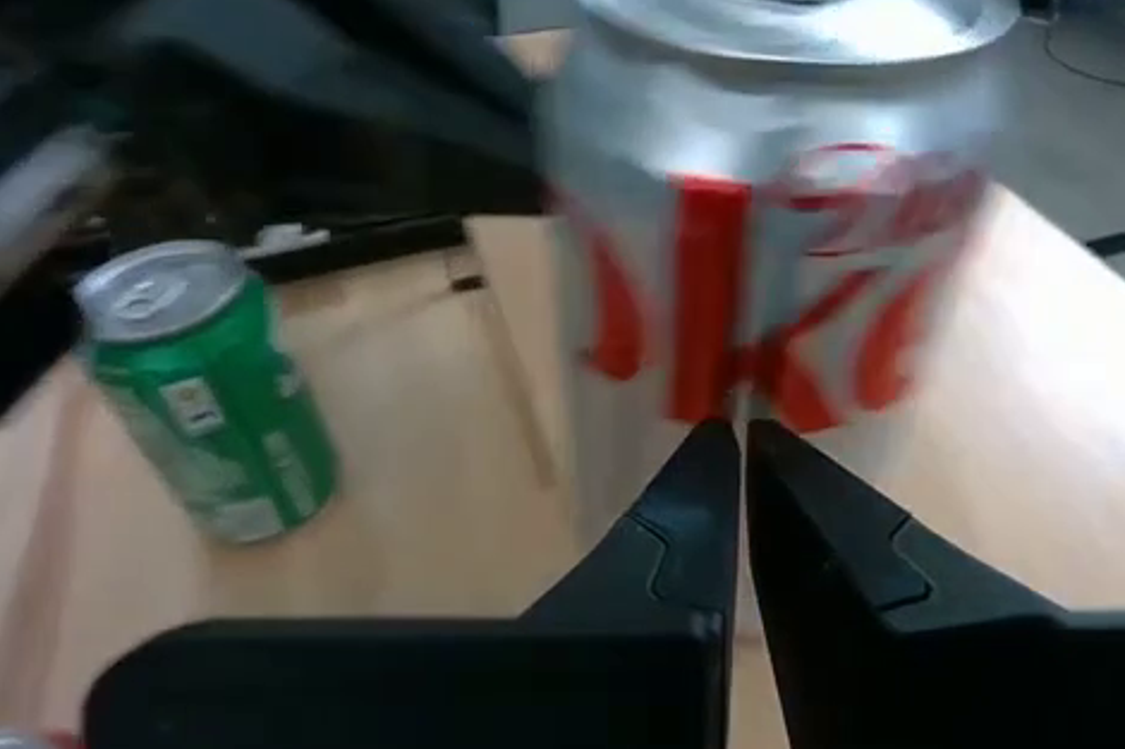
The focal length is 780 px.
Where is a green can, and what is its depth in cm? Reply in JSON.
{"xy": [197, 376], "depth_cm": 26.7}
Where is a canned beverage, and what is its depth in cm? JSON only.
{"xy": [771, 116], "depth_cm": 10.3}
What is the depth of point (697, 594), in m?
0.06
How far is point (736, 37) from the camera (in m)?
0.10
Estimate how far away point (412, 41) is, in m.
0.15
